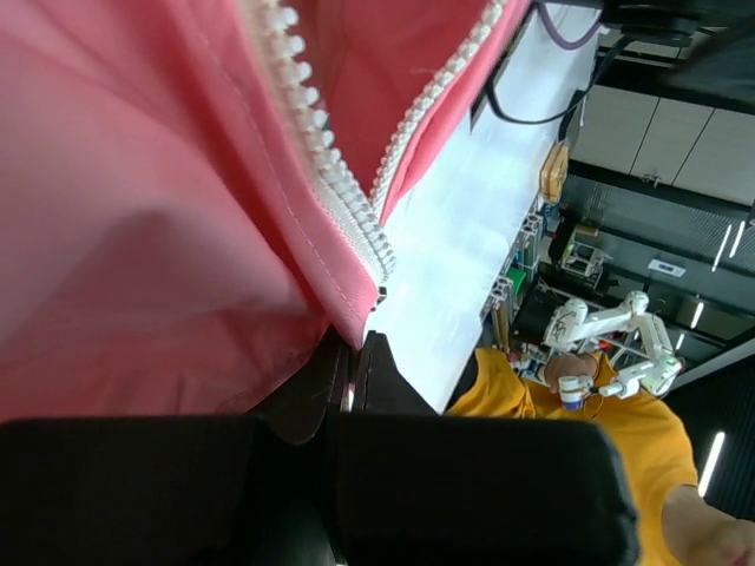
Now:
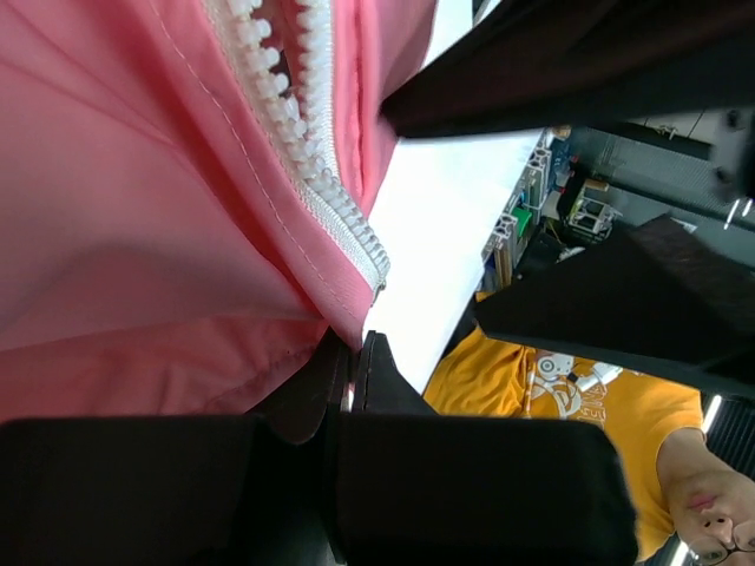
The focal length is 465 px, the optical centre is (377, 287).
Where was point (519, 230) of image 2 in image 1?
[515, 289]
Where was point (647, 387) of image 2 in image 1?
[644, 444]
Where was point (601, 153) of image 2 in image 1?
[589, 199]
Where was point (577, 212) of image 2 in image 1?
[569, 256]
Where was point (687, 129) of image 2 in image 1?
[670, 177]
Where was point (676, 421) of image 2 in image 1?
[674, 478]
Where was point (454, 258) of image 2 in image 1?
[454, 323]
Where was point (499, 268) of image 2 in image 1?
[496, 326]
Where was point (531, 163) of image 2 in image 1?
[524, 228]
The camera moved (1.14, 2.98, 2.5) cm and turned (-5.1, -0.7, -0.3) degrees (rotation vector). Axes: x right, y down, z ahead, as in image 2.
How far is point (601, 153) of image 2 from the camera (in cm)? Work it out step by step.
Same point in image 1: (589, 199)
Lens distortion: small
Corrected for the turn = (589, 199) rotated by (5.1, 0.7, 0.3) degrees = (601, 156)
Shift in y = 156 - 153 = 3 px, too small to triangulate
Depth by eye ≈ 399.0 cm
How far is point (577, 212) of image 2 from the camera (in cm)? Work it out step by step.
Same point in image 1: (569, 256)
Lens distortion: small
Corrected for the turn = (569, 256) rotated by (5.1, 0.7, 0.3) degrees = (578, 215)
Shift in y = 215 - 212 = 3 px, too small to triangulate
Depth by eye ≈ 451.2 cm
